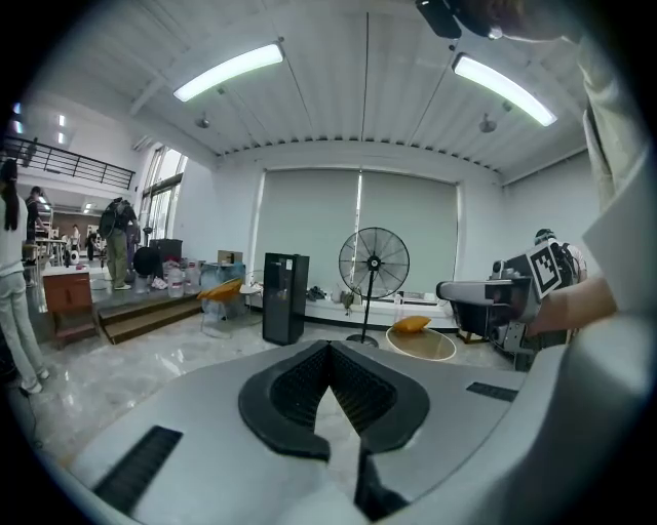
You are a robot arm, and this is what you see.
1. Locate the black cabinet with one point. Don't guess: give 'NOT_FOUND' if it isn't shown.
283,297
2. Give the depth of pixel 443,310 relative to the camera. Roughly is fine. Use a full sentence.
In this image, the depth of pixel 443,310 is roughly 7 ft.
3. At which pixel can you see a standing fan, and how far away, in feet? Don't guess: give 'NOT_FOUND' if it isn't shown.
373,266, 6 ft
